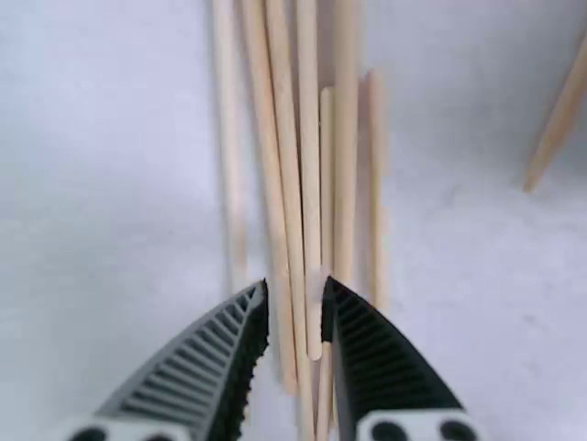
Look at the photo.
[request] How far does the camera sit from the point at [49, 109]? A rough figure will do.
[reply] I'd estimate 5 in.
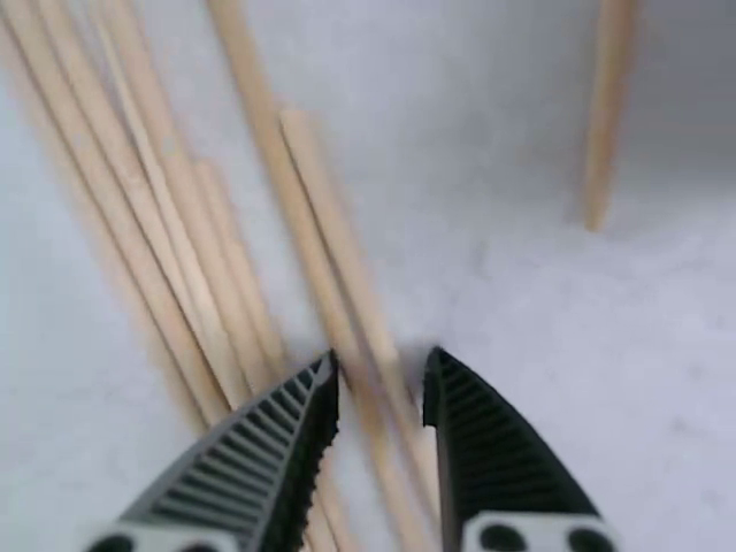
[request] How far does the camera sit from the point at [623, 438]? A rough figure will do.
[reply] I'd estimate 5 in.
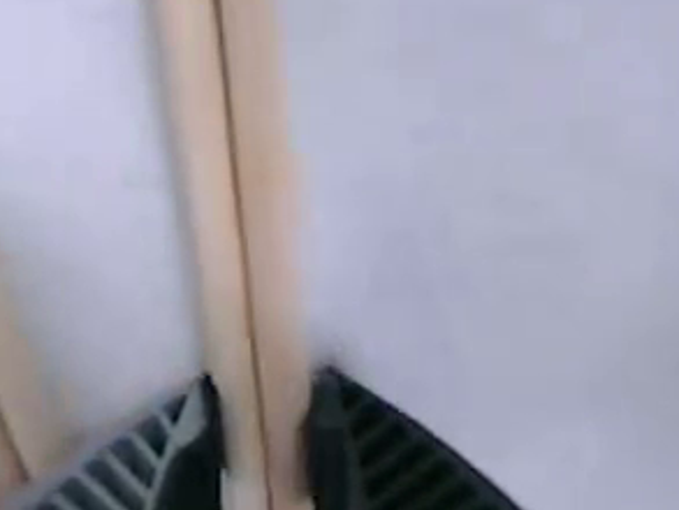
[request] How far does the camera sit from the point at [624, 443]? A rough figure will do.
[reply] I'd estimate 5 in.
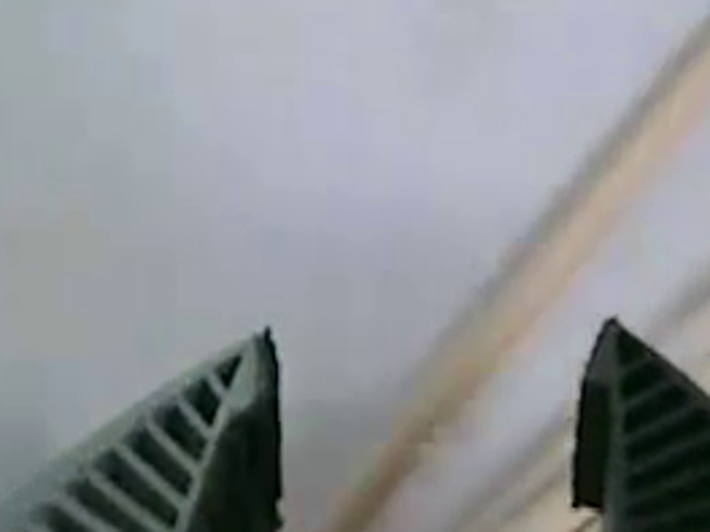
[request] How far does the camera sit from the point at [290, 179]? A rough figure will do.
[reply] I'd estimate 7 in.
